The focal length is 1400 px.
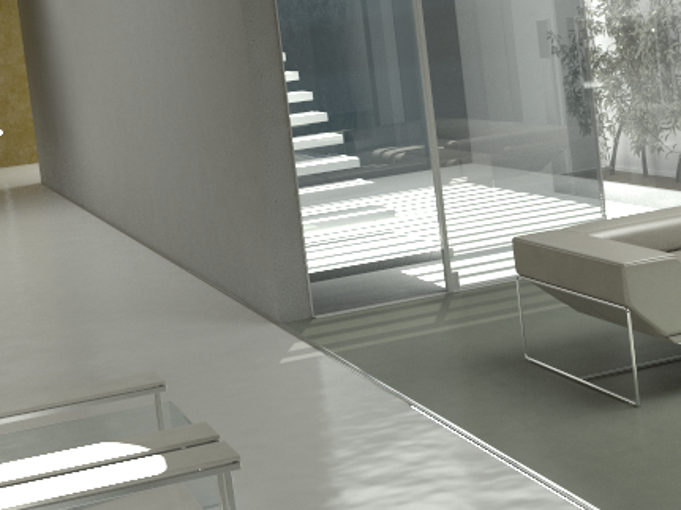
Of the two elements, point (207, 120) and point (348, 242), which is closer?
point (348, 242)

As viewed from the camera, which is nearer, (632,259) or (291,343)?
(632,259)

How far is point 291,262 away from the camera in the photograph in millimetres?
7905

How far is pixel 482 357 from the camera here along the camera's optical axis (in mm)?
6613

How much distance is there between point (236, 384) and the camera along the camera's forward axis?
6.69m

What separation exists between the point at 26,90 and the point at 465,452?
706 inches

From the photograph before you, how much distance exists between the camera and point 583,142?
8354mm

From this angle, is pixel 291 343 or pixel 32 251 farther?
pixel 32 251

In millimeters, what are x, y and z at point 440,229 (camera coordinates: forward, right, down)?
(8126, 577, -148)

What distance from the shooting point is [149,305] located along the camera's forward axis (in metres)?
8.96

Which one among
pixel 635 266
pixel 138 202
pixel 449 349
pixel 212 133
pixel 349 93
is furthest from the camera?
pixel 138 202

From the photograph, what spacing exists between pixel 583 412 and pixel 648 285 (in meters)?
0.56

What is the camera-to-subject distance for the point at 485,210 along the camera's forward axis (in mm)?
8202

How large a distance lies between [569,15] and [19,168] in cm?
1478

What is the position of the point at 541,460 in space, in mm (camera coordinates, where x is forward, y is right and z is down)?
(5066, 717, 727)

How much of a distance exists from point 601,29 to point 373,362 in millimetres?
2790

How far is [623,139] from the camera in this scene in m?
8.44

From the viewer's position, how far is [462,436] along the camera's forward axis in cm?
545

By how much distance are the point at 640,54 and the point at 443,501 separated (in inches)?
174

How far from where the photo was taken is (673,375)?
5.92 meters

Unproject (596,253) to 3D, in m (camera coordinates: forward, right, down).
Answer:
(5.71, 1.04, -0.01)

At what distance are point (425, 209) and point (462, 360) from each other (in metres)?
1.70

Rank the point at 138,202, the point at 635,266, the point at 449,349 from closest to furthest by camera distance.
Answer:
1. the point at 635,266
2. the point at 449,349
3. the point at 138,202
